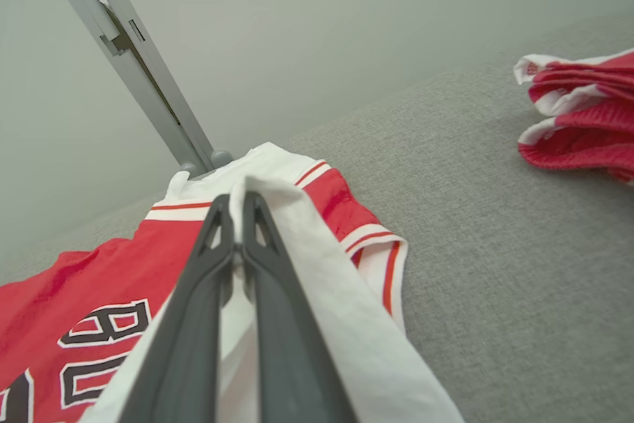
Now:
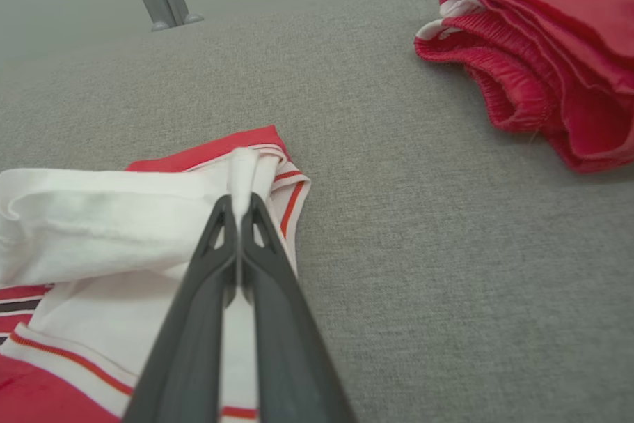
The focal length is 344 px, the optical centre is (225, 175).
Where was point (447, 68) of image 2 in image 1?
[581, 175]
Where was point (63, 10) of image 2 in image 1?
[92, 169]
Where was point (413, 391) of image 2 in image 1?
out of view
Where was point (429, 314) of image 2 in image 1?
out of view
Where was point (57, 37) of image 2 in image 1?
[88, 195]
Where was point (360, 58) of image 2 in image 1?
[451, 178]
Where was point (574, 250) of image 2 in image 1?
out of view
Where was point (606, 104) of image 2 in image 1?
out of view
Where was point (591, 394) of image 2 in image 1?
out of view
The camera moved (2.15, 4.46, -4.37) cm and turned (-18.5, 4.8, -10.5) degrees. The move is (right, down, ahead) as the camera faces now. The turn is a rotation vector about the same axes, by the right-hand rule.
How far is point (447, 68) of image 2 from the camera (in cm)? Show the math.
In image 1: (581, 175)
Lens distortion: too large to triangulate
Depth ≈ 22.2 cm
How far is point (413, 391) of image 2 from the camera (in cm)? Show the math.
In image 1: out of view, so can't triangulate
Depth ≈ 13.2 cm
